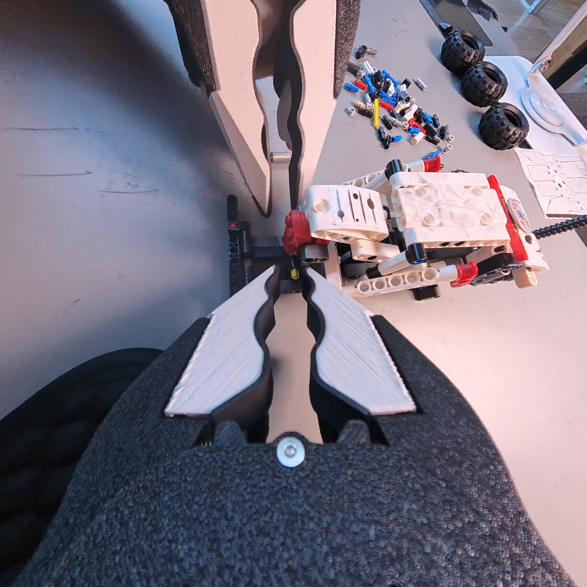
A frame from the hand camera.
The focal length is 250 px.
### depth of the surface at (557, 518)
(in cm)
17.9 cm

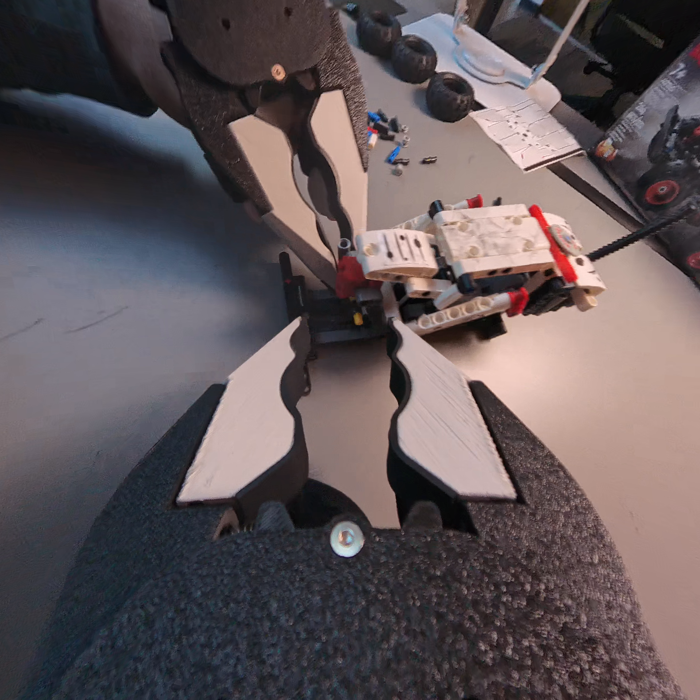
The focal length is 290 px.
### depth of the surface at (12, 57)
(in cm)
16.4 cm

